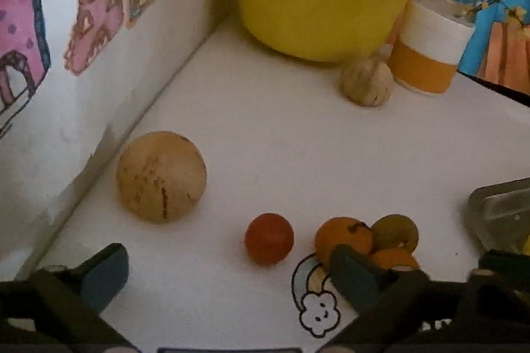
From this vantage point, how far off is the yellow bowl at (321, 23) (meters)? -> 0.305 meters
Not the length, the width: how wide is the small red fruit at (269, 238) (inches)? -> 1.0 inches
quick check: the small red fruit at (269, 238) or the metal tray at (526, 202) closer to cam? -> The small red fruit
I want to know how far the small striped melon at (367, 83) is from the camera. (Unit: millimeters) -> 300 millimeters
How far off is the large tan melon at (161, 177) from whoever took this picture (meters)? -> 0.169 meters
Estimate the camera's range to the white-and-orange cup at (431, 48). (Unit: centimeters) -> 32.8 centimeters
